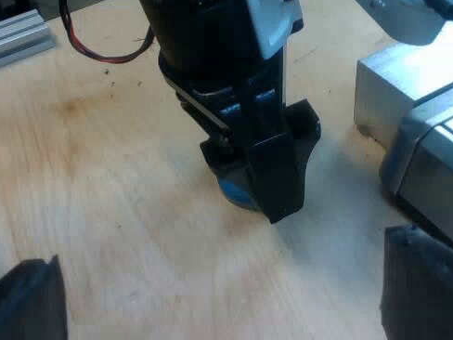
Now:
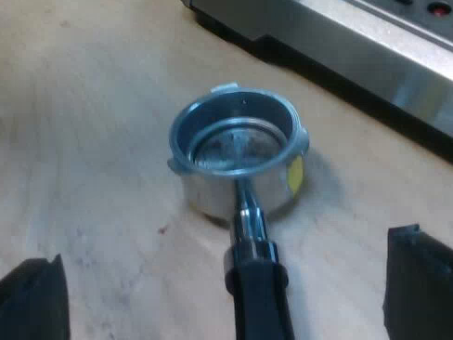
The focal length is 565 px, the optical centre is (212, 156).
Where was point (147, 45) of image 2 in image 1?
[339, 227]
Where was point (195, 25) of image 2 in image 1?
[395, 208]
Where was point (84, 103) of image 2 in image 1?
[267, 293]
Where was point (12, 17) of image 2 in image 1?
[195, 162]
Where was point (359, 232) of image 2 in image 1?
out of view
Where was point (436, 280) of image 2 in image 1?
on the gripper
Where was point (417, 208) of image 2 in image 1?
out of view
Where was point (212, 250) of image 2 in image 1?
out of view
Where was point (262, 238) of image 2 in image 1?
out of view
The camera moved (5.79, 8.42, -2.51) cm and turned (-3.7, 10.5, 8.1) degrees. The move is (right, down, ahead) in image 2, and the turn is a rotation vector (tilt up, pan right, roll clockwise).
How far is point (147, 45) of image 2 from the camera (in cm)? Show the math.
Same point in image 1: (339, 227)
Lens distortion: small
Corrected for the turn = (339, 227) rotated by (3.7, -10.5, -8.1) degrees = (239, 178)
Disparity in y = 178 - 45 = 133 px
Pixels from centre = 178 - 156 = 22 px
Depth = (focal length * move down - pixels from centre * move ahead) / disparity = (565 * 8.42 - 22 * (-2.51)) / 133 = (4757.3 - (-55.22)) / 133 = 4812.52 / 133 = 36.2 cm
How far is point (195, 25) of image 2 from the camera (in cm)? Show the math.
Same point in image 1: (395, 208)
Lens distortion: small
Corrected for the turn = (395, 208) rotated by (3.7, -10.5, -8.1) degrees = (288, 152)
Disparity in y = 152 - 25 = 127 px
Pixels from centre = 152 - 156 = -4 px
Depth = (focal length * move down - pixels from centre * move ahead) / disparity = (565 * 8.42 - (-4) * (-2.51)) / 127 = (4757.3 - 10.04) / 127 = 4747.26 / 127 = 37.4 cm
